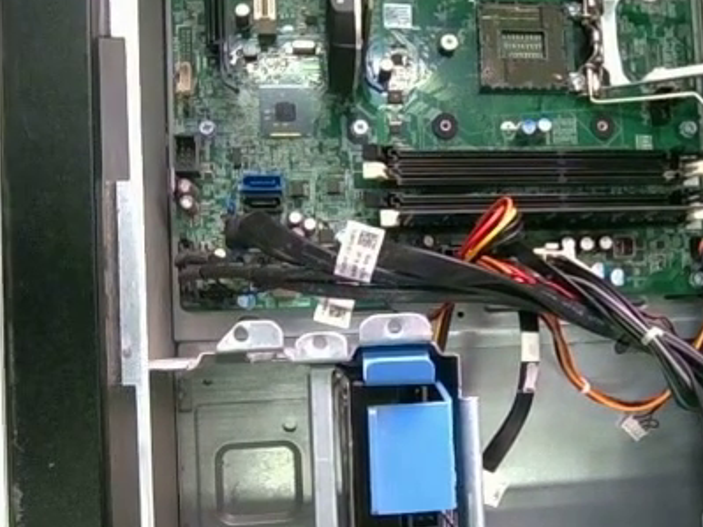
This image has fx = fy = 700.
> Where along the depth axis is the disk at x=413, y=453, counting from the camera (centimetres)?
16.4 cm.
> Where along the depth axis is the spot at x=492, y=358, counting from the camera (centimetres)?
32.1 cm.
> Where along the depth axis is the spot at x=582, y=67, counting from the camera (centimetres)?
32.3 cm.
> Where along the depth axis is the spot at x=355, y=462, counting from the camera (centimetres)?
16.6 cm.
